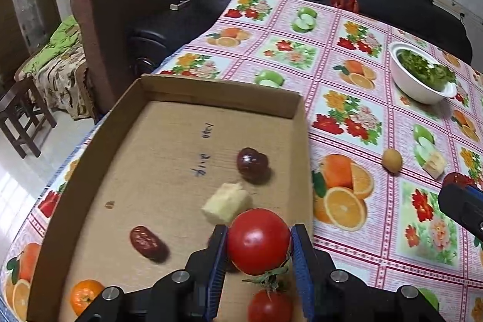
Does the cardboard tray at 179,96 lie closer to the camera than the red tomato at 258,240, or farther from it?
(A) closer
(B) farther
(B) farther
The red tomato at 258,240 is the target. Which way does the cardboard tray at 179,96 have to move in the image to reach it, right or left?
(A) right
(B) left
(A) right
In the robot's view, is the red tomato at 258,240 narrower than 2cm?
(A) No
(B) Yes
(A) No
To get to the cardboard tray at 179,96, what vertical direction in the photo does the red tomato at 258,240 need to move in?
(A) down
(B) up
(B) up
